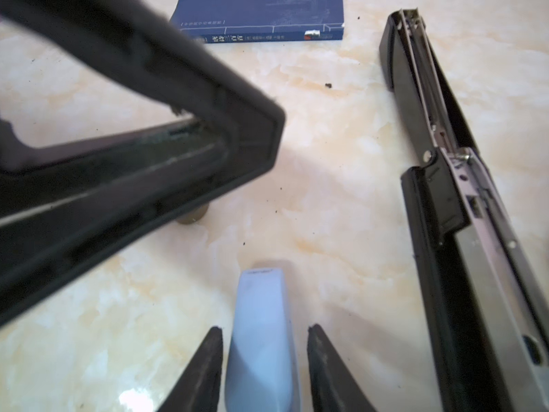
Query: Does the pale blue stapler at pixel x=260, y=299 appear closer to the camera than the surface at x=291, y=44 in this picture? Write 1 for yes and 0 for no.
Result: 1
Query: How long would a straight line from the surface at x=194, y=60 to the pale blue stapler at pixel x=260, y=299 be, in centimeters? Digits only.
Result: 8
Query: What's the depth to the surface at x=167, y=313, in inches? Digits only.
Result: 5
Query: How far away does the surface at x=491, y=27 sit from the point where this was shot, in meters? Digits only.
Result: 0.22
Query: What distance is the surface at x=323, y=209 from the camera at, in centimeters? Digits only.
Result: 15
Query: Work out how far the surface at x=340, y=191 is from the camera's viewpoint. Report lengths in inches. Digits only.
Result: 6
